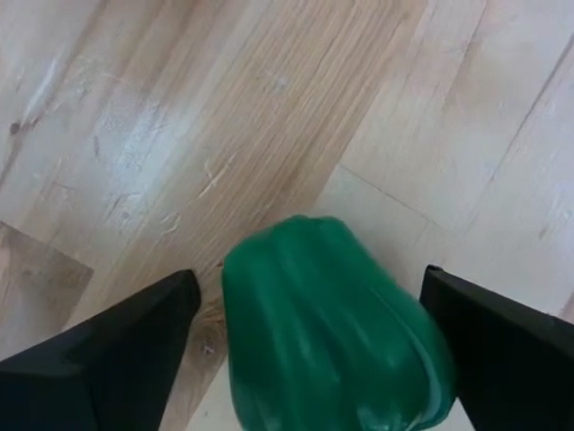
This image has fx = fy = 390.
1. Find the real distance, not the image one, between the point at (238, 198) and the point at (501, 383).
about 2.8 in
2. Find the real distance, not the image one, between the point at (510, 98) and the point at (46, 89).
about 4.9 in
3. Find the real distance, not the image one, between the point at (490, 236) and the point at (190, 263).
about 3.4 in
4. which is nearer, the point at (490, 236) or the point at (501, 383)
the point at (501, 383)
